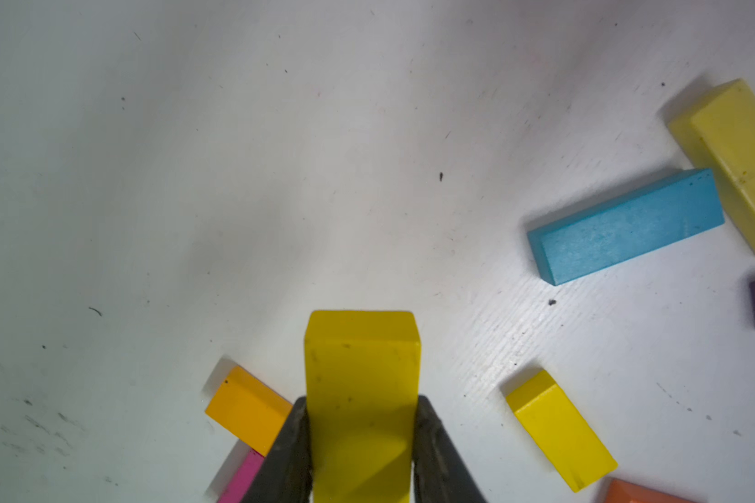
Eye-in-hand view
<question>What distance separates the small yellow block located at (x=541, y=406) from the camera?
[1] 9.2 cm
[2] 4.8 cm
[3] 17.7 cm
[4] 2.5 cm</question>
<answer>3</answer>
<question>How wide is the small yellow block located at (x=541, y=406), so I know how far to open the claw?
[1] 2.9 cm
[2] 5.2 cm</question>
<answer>1</answer>
